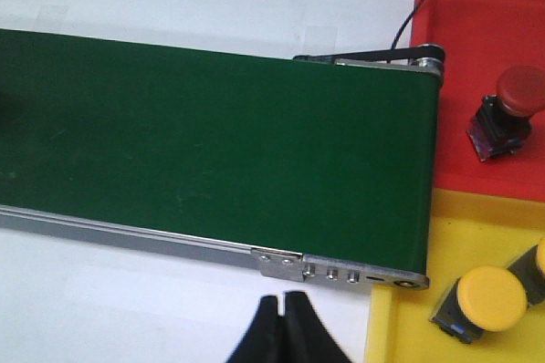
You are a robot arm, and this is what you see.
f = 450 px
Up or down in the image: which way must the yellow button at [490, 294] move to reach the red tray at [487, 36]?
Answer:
Up.
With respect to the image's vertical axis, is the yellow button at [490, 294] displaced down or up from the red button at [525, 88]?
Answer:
Down.
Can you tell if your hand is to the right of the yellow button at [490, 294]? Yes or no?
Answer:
No.
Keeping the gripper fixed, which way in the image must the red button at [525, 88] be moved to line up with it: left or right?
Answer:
Left.
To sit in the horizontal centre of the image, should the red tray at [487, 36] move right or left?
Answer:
Left.
